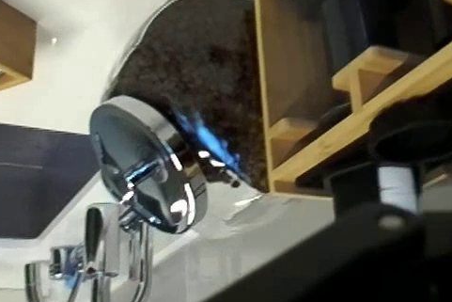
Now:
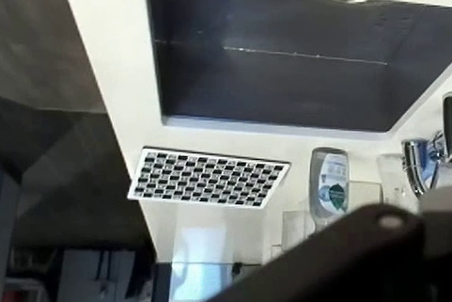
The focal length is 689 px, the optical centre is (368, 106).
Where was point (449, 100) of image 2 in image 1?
[92, 210]
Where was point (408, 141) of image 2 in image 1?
[57, 248]
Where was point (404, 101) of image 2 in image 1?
[54, 207]
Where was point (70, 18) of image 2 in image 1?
out of view
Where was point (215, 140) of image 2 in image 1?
out of view
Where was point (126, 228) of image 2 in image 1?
out of view
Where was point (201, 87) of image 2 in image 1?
out of view
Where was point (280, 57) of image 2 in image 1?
out of view
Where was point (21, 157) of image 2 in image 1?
out of view
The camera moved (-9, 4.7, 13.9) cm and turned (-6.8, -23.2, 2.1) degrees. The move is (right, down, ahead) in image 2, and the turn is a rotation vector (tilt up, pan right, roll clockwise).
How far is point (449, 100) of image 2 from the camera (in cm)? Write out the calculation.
In image 1: (92, 210)
Lens distortion: small
Without the rotation = (92, 210) rotated by (6.8, 23.2, -2.1) degrees = (388, 126)
Disparity in x = 388 - 449 = -61 px
Pixels from centre = 388 - 368 = 20 px
Depth = (focal length · move right - pixels from centre · move ahead) / disparity = (689 · (-9) - 20 · 13.9) / (-61) = (-6201 - 278) / (-61) = -6479 / (-61) = 106.2 cm
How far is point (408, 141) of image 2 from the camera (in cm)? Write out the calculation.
In image 1: (57, 248)
Lens distortion: small
Without the rotation = (57, 248) rotated by (6.8, 23.2, -2.1) degrees = (361, 160)
Disparity in x = 361 - 408 = -47 px
Pixels from centre = 361 - 368 = -7 px
Depth = (focal length · move right - pixels from centre · move ahead) / disparity = (689 · (-9) - (-7) · 13.9) / (-47) = (-6201 - (-97.3)) / (-47) = -6103.7 / (-47) = 129.9 cm
